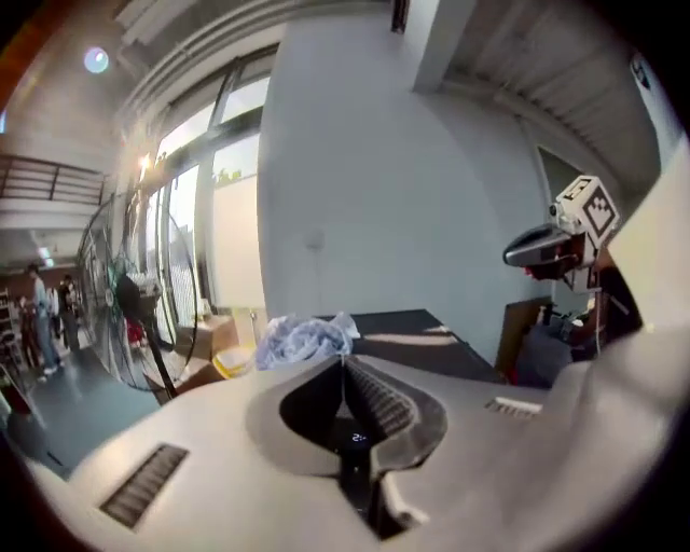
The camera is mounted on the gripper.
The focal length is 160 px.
From the lens, the spot at pixel <440, 318> is about 37 in away.
Along the camera's viewing axis, the spot at pixel <322, 328> is 16 in out.
The estimated depth of the spot at pixel <465, 271> from the camera is 35 in.
The actual distance between the spot at pixel <440, 318> and the spot at pixel <264, 281> is close to 47 in.
